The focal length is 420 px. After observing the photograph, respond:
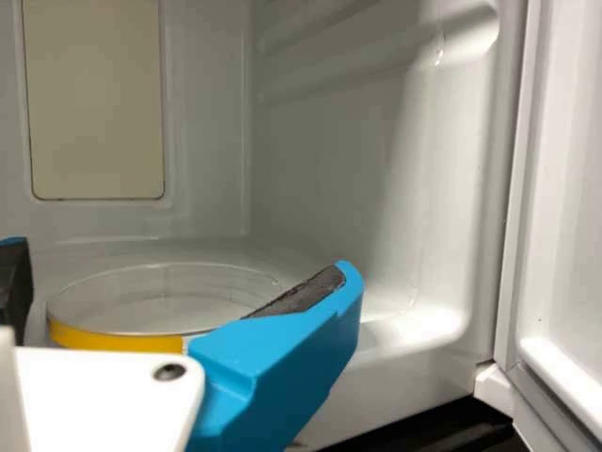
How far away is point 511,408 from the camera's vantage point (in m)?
0.187

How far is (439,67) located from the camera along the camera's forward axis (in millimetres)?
199

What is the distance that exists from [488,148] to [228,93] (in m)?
0.247

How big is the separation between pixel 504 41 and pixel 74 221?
0.311 metres

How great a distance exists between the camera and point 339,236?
282mm

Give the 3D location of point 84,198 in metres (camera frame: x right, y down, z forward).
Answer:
(-0.168, -0.021, 0.330)

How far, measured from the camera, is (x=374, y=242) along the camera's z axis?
0.816 feet

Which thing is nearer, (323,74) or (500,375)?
(500,375)

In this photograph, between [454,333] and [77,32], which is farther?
[77,32]

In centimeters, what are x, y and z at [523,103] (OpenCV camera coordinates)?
(9.3, -5.1, 17.8)

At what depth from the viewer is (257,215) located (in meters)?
0.383

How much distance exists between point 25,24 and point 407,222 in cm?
28.8

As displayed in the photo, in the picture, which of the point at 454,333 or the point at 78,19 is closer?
the point at 454,333

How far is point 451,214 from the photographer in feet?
0.650

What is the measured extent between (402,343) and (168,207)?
246mm

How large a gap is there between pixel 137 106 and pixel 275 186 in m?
0.125

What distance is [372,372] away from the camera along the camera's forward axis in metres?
0.171

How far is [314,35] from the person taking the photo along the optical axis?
290 mm

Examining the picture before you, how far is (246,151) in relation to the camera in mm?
380

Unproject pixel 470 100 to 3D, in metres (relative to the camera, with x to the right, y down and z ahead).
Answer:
(0.074, -0.054, 0.186)

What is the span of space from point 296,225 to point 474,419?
7.10 inches
